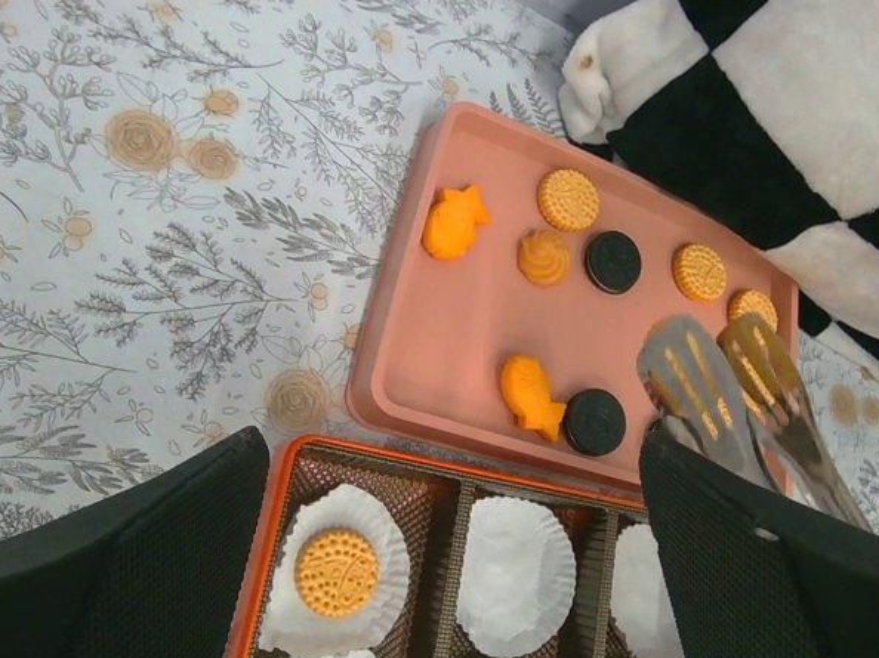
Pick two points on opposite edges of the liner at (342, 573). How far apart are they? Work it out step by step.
Real size: about 9.2 cm
Edge pixels: (323, 654), (362, 491)
Size in pixels = sqrt((362 - 323)^2 + (654 - 491)^2) = 168 px
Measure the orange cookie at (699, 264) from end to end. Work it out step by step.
Real size: about 4.6 cm
Edge pixels: (699, 244), (699, 300)
Size in pixels = 300 - 244 = 56 px
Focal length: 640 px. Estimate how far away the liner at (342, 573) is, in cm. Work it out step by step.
Depth = focal length * real size / size in pixels = 640 * 9.2 / 168 = 35.0 cm
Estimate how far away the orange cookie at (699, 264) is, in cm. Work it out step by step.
Depth = focal length * real size / size in pixels = 640 * 4.6 / 56 = 52.6 cm
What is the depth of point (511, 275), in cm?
44.6
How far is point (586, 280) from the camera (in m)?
0.471
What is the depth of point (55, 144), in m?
0.359
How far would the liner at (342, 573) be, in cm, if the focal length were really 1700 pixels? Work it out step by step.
Depth = focal length * real size / size in pixels = 1700 * 9.2 / 168 = 93.1 cm
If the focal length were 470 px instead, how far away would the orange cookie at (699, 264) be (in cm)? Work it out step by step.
Depth = focal length * real size / size in pixels = 470 * 4.6 / 56 = 38.6 cm
